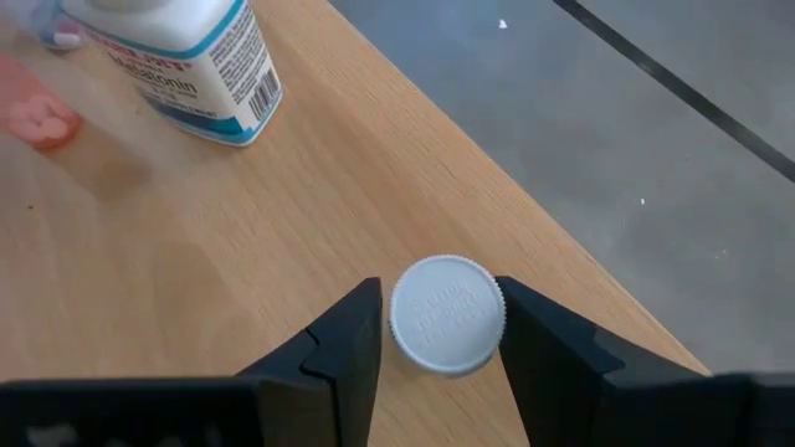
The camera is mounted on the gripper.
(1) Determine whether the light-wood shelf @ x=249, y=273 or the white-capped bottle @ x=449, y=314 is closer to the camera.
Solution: The white-capped bottle
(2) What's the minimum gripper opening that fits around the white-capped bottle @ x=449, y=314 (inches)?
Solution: 1 inch
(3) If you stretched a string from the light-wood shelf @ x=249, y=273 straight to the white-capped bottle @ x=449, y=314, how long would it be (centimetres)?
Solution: 10 centimetres
